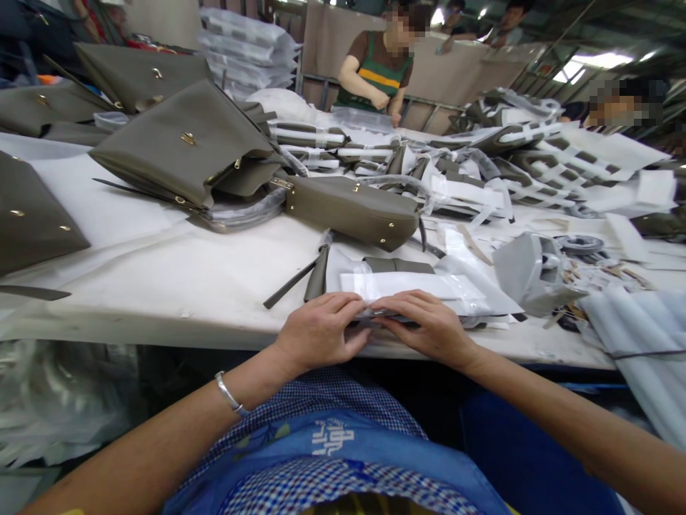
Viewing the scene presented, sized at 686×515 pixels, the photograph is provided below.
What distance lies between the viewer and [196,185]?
13.92 inches

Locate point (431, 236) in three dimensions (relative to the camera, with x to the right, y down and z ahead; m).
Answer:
(0.228, -0.072, 0.604)

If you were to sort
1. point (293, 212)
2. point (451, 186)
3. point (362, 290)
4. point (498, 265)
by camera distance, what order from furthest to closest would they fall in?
point (451, 186) > point (498, 265) > point (293, 212) > point (362, 290)

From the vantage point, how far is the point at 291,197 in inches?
18.66

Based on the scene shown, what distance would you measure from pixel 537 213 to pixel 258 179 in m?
0.915

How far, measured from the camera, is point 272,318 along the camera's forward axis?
0.326m

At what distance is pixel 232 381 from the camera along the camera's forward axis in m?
0.224

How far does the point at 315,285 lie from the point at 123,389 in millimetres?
765

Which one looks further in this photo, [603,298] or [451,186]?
[451,186]

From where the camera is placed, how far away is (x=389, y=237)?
42.4cm

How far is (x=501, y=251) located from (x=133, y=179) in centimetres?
79.8

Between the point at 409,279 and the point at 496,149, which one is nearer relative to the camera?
the point at 409,279

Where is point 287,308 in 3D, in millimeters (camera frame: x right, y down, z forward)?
(-89, 107, 345)

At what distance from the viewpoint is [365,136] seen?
3.749 ft

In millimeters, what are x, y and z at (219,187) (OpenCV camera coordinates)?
(-259, -193, 442)

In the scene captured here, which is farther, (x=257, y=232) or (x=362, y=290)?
(x=257, y=232)

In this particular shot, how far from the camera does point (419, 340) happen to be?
0.933 ft

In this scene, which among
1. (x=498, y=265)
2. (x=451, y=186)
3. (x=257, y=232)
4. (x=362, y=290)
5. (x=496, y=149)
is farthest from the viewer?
(x=496, y=149)

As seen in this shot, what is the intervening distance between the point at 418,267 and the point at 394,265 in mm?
47

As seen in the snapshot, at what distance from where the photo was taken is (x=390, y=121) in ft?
4.309

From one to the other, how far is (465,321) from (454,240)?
29.3 centimetres

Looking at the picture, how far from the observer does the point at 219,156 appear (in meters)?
0.385

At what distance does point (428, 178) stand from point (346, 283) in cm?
47.3
